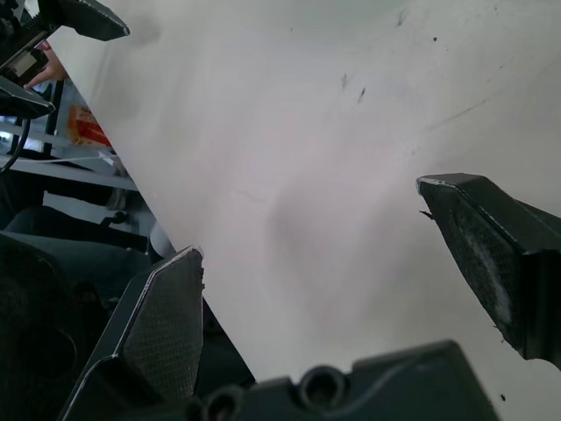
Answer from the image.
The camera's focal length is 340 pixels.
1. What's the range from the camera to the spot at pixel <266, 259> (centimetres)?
14.3 cm.
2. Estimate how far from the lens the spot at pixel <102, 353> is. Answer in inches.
2.4 in.
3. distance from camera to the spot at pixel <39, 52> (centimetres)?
25.4 cm.
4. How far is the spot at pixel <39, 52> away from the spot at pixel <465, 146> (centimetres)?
29.5 cm.
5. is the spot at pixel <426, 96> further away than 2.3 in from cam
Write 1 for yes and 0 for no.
1
